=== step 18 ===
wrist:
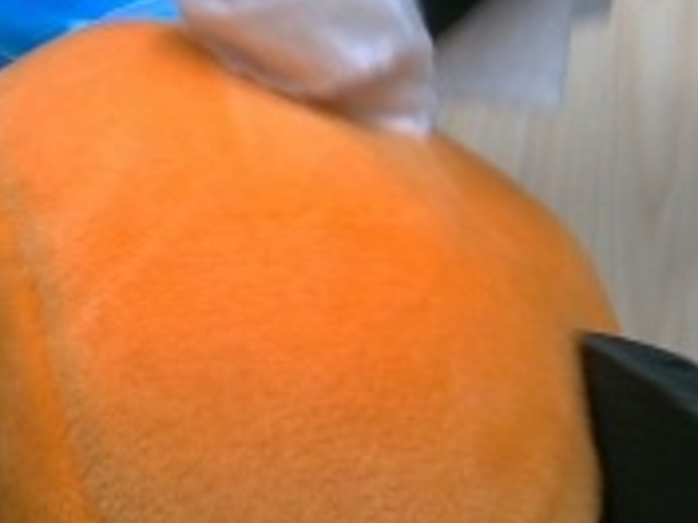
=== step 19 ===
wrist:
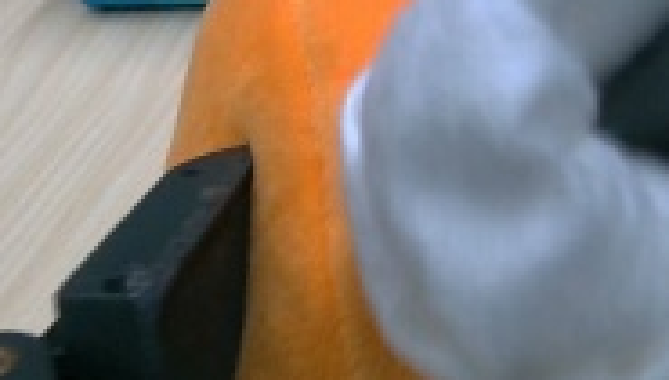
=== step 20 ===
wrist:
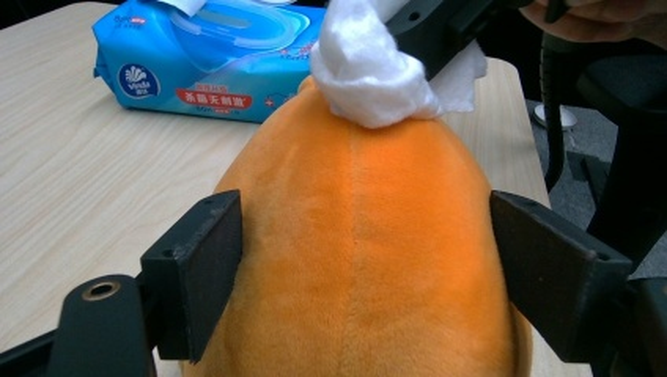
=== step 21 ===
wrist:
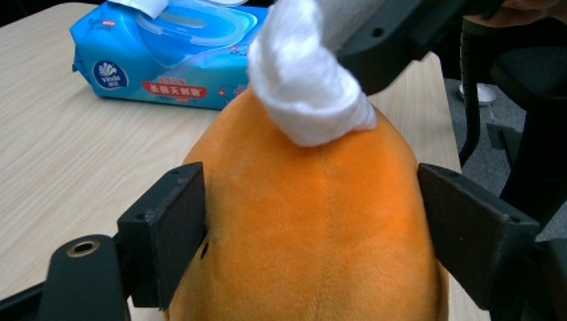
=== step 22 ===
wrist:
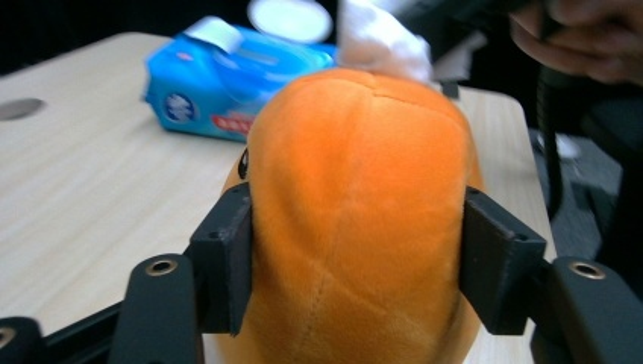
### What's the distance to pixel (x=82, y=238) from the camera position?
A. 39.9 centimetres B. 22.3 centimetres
B

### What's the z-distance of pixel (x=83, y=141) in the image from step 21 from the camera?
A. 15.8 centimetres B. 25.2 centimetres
B

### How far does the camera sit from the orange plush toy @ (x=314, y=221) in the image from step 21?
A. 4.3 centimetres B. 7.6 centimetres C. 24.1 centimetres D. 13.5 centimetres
B

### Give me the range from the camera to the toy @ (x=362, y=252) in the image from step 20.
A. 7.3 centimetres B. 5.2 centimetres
A

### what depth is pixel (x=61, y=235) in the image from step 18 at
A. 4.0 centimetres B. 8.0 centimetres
B

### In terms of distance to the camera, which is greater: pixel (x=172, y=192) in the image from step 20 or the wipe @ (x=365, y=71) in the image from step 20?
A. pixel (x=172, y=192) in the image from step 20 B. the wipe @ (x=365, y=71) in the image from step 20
A

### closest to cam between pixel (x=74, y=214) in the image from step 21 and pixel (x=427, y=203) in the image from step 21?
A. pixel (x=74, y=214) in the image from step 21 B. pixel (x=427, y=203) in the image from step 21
B

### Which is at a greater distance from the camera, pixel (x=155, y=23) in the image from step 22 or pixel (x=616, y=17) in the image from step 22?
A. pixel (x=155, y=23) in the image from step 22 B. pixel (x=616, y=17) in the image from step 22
A

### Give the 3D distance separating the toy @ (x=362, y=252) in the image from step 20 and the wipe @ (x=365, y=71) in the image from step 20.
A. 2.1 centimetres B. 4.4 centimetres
B

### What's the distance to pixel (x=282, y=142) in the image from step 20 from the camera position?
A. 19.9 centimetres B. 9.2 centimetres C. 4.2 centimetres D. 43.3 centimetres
B

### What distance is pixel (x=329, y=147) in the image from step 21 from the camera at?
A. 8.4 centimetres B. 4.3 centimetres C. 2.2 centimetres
A

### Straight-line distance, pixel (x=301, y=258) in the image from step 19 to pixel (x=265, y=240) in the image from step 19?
0.6 centimetres

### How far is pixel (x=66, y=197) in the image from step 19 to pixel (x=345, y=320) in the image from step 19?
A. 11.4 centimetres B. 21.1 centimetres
B

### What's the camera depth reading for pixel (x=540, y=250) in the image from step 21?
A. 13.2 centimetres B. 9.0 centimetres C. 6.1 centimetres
C

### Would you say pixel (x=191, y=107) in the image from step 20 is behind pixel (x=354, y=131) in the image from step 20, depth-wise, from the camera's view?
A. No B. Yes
B

